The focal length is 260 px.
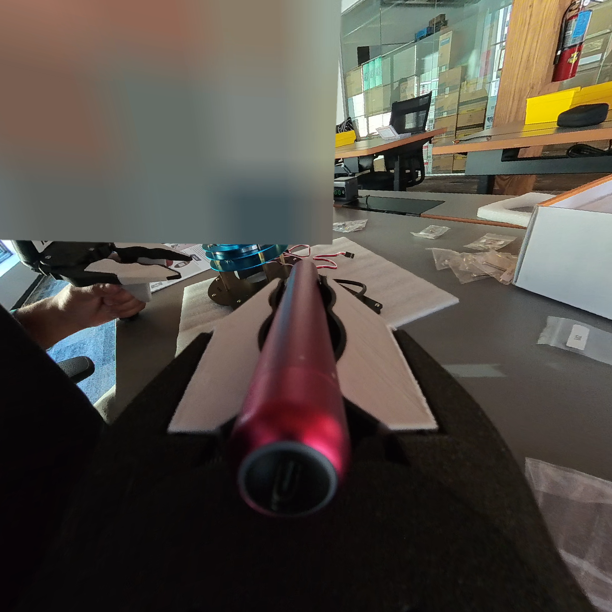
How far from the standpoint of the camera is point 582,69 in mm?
2573

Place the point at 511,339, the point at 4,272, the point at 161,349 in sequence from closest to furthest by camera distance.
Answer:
the point at 511,339
the point at 161,349
the point at 4,272

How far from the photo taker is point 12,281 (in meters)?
2.77

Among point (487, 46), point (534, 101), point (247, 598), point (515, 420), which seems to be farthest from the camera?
point (487, 46)

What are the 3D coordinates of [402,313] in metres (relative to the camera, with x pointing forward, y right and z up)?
(0.280, 0.105, -0.008)

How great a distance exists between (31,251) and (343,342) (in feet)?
1.29

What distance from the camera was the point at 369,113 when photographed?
15.113 feet

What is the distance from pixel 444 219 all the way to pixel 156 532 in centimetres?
59.1

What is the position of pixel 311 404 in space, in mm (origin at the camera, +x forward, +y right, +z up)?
(43, 1, -16)

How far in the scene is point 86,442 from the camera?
0.779 ft

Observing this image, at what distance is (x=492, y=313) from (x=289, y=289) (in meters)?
0.24

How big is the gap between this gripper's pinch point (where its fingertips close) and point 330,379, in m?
0.10

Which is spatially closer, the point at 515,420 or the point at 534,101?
the point at 515,420

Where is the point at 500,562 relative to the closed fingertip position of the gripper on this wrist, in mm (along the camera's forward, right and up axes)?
(-112, 31, -55)

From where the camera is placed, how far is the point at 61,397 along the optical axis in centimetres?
23.4

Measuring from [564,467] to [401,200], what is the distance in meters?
0.64

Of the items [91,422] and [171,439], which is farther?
[91,422]

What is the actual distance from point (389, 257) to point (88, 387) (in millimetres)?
1726

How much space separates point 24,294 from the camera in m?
2.85

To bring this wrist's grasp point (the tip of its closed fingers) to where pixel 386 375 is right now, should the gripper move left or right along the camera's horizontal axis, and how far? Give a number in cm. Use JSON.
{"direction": "right", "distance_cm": 2.5}

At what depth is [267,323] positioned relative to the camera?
0.10 m

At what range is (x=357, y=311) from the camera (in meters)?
0.10

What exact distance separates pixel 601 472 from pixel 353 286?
253 millimetres

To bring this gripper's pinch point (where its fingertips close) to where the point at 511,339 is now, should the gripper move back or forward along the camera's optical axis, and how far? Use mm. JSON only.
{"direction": "forward", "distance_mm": 74}

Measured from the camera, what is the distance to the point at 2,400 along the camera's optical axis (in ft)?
0.62

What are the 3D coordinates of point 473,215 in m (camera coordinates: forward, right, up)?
(0.482, 0.315, 0.170)

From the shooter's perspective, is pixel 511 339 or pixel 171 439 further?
pixel 511 339
